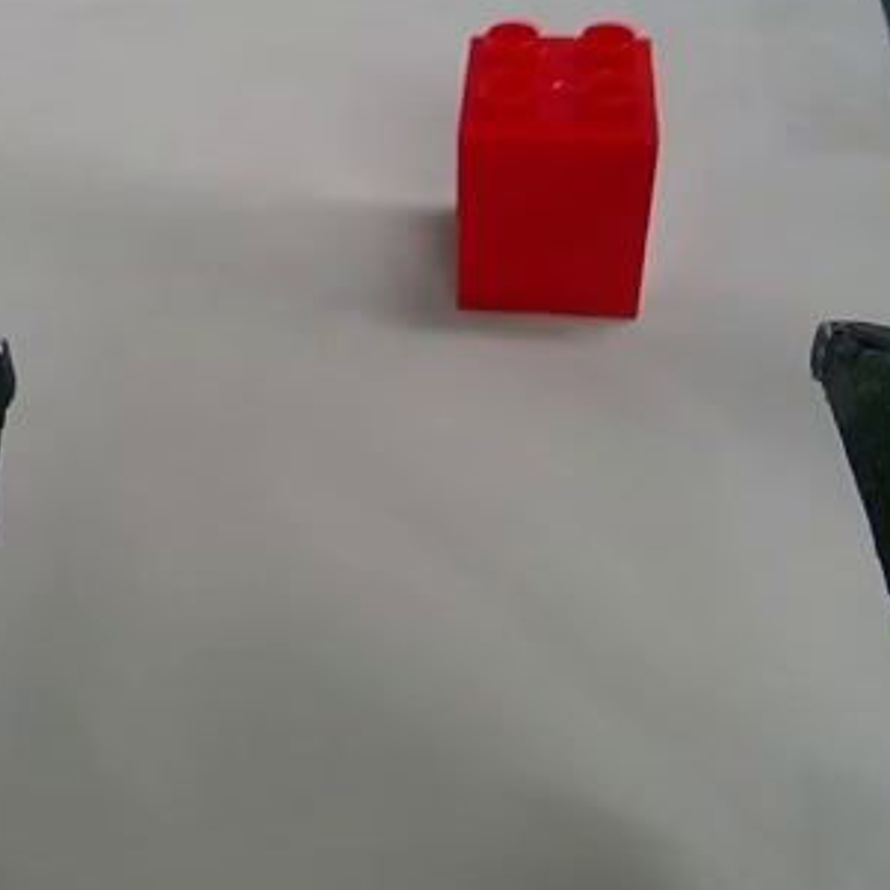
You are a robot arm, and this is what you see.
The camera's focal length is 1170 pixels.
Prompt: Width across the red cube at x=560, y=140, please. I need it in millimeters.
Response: 32 mm

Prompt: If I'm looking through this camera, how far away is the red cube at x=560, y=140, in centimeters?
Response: 19.0 cm

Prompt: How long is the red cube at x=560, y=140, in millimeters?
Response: 48 mm

